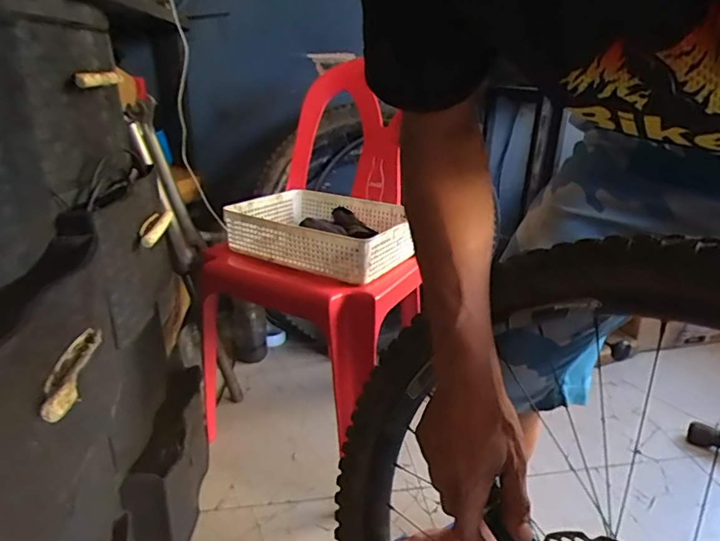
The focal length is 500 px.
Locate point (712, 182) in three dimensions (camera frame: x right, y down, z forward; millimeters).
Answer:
(308, -77, 434)

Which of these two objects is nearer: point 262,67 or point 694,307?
point 694,307

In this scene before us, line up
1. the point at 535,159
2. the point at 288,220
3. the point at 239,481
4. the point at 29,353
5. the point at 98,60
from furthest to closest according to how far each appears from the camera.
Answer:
the point at 535,159 > the point at 288,220 > the point at 239,481 > the point at 98,60 > the point at 29,353

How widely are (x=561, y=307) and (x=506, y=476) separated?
15.5 centimetres

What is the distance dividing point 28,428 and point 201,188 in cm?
102.3

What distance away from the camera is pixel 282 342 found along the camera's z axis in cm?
146.1

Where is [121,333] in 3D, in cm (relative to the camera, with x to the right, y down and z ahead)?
(-30.5, 8.1, 63.4)

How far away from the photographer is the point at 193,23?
118.7cm

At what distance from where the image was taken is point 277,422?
1144 mm

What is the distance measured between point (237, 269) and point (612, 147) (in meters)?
0.642

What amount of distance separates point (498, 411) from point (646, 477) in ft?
2.674

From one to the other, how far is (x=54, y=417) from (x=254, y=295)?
48.4 cm

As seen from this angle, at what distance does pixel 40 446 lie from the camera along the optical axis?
38.2 centimetres

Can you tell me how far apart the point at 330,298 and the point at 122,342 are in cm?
29.9

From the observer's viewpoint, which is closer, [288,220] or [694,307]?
[694,307]

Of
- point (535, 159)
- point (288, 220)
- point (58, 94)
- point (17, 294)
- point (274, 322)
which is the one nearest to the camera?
point (17, 294)

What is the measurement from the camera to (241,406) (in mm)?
1190

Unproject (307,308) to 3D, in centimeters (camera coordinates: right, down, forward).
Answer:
(-8.6, 6.3, 81.5)

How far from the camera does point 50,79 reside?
0.533 metres

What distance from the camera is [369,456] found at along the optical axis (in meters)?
0.606

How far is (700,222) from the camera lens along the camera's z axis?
1.427ft

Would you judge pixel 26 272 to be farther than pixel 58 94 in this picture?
No

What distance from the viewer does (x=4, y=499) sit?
34.6cm
